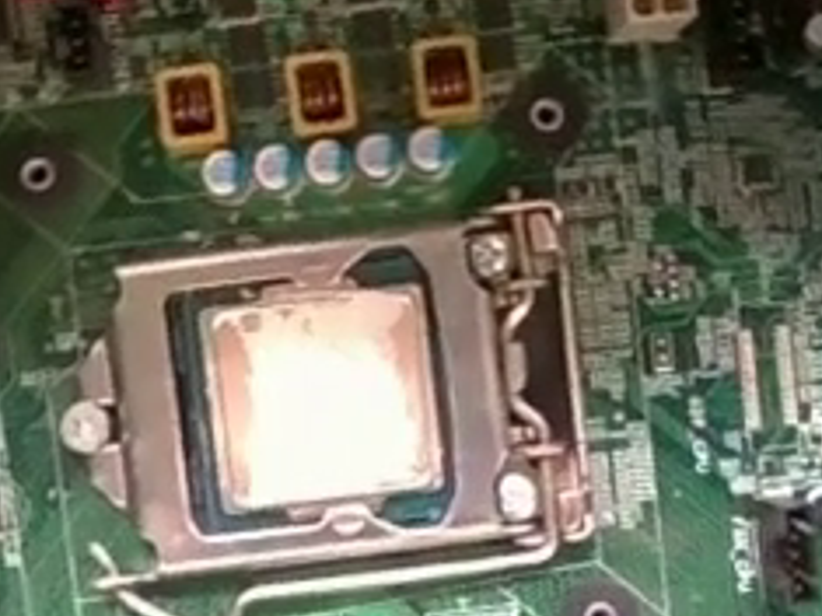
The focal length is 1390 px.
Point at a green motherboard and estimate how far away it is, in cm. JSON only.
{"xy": [299, 302], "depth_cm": 19.9}
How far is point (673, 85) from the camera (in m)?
0.203
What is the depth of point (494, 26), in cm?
20.1
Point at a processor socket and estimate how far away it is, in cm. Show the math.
Pixel: (330, 411)
Edges: (89, 466), (580, 389)
Span in pixels = √((580 − 89)² + (466 − 389)²) = 497 px
True span ≈ 7.3 cm
Distance from the camera = focal length × true span ÷ span in pixels = 1390 × 7.3 ÷ 497 = 20.4 cm
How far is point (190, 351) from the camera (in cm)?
20.1
